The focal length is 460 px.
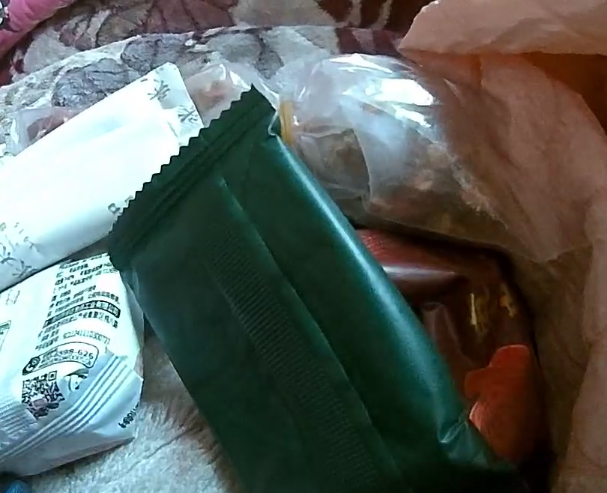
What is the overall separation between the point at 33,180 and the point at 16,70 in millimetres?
363

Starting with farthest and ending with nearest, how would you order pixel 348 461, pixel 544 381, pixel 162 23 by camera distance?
pixel 162 23 → pixel 544 381 → pixel 348 461

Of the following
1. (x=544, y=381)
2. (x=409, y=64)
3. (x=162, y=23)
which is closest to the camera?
(x=544, y=381)

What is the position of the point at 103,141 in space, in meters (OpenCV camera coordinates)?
(-0.053, -0.031, 0.117)

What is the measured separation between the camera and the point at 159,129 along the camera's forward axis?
117mm

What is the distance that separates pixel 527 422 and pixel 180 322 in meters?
0.077

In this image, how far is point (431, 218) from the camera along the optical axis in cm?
10.2

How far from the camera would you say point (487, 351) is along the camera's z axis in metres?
0.092

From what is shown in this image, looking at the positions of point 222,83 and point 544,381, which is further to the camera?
point 222,83

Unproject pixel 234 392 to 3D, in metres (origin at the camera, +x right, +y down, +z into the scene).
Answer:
(-0.013, 0.028, 0.084)

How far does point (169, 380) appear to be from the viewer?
10.5 centimetres

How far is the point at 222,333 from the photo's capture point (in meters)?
0.087

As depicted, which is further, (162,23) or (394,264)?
(162,23)

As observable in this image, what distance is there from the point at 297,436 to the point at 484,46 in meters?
0.097

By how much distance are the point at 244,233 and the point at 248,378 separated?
0.027m

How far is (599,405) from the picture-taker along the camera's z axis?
75mm

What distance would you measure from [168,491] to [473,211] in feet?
0.302

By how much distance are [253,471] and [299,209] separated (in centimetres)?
5.1

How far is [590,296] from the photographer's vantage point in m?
0.084

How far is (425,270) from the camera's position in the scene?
0.096 metres

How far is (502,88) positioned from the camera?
111 millimetres

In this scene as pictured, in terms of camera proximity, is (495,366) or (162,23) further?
(162,23)

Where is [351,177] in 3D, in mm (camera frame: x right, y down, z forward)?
(11, -16, 107)
